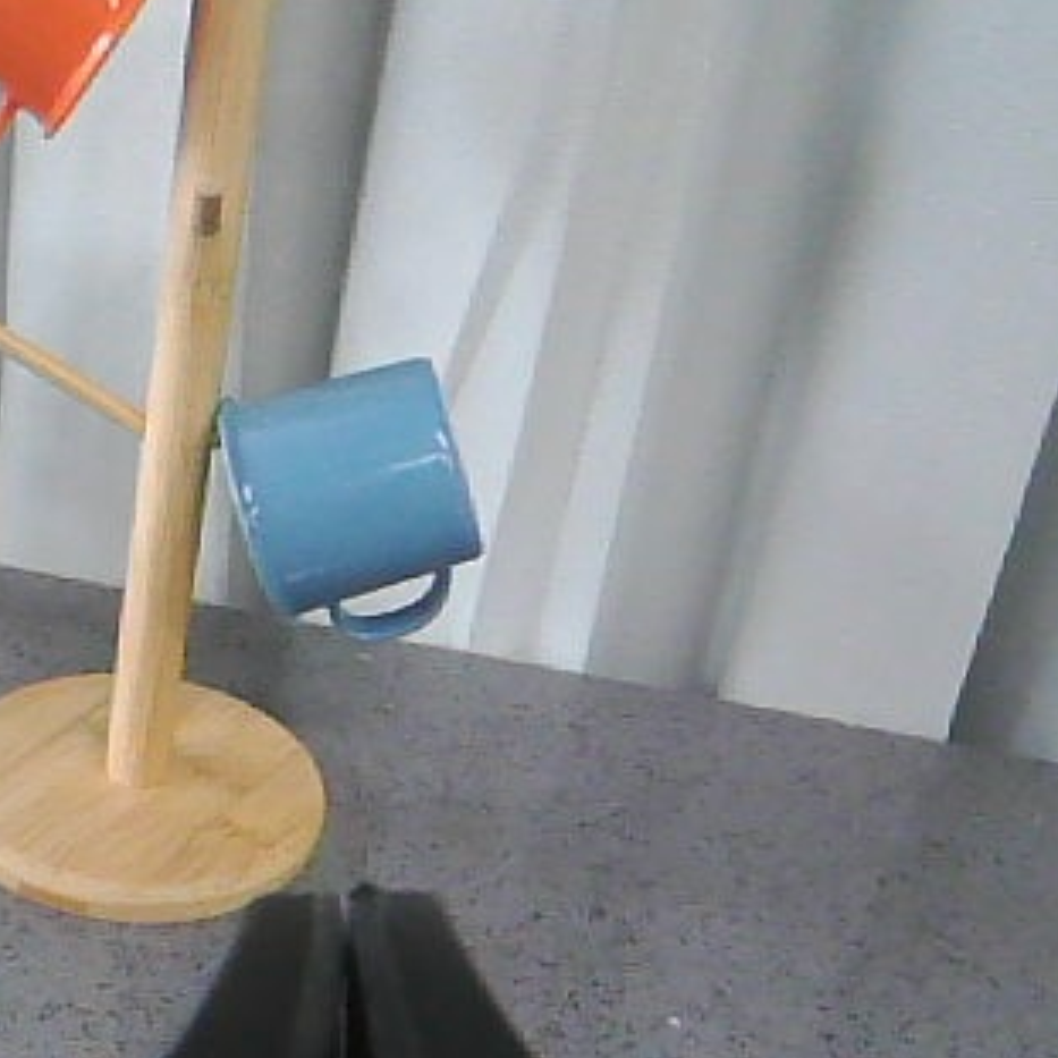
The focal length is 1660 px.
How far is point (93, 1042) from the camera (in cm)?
46.9
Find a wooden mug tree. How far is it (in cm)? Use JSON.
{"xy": [127, 794], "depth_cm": 55.5}
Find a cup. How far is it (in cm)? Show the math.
Location: (345, 471)
Edges: (246, 534), (465, 483)
Span in pixels = √((465 − 246)² + (534 − 483)²) = 225 px
Physical span ≈ 6.7 cm
Depth = focal length × physical span ÷ span in pixels = 1660 × 6.7 ÷ 225 = 49.4 cm
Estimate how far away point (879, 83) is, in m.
0.593
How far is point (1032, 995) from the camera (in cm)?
55.7
